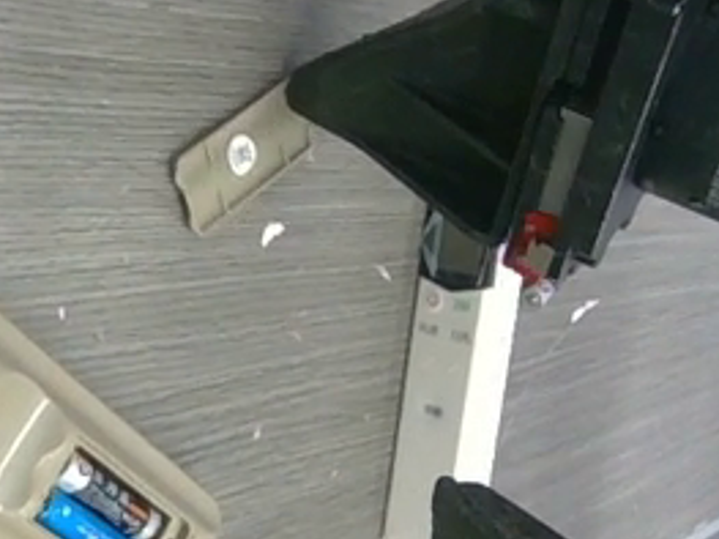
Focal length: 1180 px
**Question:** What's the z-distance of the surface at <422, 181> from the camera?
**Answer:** 32.6 cm

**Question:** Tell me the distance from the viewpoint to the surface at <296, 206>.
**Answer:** 36.4 cm

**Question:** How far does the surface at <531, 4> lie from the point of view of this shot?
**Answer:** 28.3 cm

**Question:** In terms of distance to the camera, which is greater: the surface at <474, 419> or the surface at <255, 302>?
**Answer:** The surface at <474, 419>

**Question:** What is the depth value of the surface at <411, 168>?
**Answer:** 33.0 cm

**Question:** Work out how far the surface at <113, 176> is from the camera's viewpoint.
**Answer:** 29.9 cm

